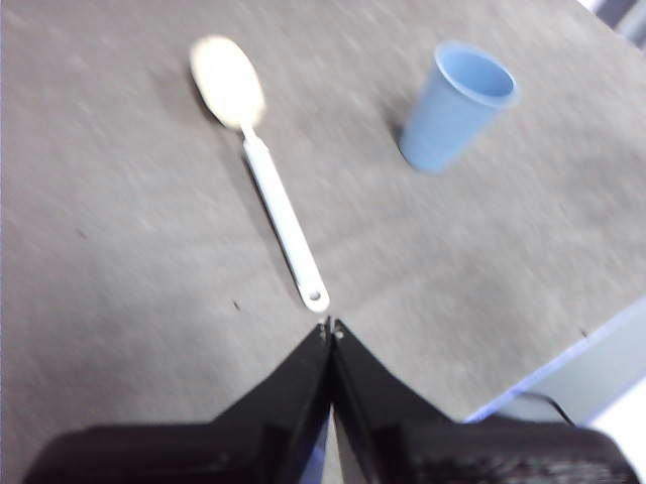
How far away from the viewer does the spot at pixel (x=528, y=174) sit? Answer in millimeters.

536

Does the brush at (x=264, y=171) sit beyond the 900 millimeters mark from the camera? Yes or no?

No.

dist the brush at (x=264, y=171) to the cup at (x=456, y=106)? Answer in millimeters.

191

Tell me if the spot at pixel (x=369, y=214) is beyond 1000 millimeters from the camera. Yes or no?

No.

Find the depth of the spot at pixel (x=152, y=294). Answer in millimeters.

322

